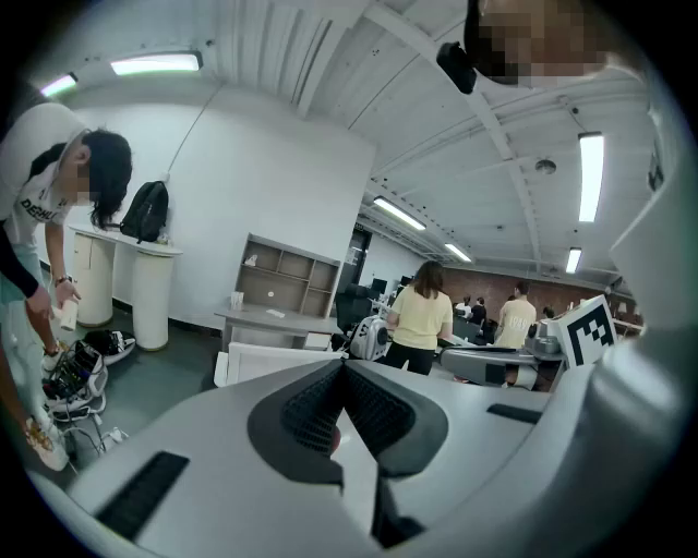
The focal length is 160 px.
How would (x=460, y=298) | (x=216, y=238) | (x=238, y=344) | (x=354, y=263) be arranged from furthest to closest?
(x=460, y=298) → (x=354, y=263) → (x=216, y=238) → (x=238, y=344)

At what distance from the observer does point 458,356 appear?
137 millimetres

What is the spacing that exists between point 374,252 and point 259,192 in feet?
12.383

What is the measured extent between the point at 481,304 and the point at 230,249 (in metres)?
5.586

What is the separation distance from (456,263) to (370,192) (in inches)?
179.93

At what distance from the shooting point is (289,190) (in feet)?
4.593

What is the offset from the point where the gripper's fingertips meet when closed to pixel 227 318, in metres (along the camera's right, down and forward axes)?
(-0.835, 0.221, 0.866)

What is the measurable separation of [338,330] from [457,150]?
239.6cm

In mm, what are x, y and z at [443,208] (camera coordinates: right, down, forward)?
(1945, -1427, 2881)

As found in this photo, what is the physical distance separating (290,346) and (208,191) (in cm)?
167.1

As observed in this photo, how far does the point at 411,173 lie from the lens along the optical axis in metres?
2.166

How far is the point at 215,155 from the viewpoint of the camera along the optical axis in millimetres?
1028

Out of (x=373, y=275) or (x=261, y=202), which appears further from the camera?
(x=373, y=275)

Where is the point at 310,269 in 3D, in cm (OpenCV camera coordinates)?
(-36.2, -9.5, 159.9)

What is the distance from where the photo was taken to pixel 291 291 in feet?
5.142

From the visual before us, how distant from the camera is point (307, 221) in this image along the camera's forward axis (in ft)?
5.025

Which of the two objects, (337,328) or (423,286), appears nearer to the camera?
(423,286)

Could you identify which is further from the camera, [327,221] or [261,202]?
[327,221]

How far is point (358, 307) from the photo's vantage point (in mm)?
2052

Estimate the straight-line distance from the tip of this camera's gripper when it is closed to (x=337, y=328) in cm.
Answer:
143.0

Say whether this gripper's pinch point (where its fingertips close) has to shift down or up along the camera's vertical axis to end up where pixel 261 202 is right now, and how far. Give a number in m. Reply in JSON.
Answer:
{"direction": "up", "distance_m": 0.754}

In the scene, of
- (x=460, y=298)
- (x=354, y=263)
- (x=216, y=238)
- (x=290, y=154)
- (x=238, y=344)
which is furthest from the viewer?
(x=460, y=298)

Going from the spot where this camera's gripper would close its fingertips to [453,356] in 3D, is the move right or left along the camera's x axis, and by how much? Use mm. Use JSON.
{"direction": "right", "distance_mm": 102}

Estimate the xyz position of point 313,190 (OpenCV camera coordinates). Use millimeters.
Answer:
(-332, -892, 1504)

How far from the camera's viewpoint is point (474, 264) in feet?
16.009

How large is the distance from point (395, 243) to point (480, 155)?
3711 mm

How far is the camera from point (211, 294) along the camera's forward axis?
1.233 metres
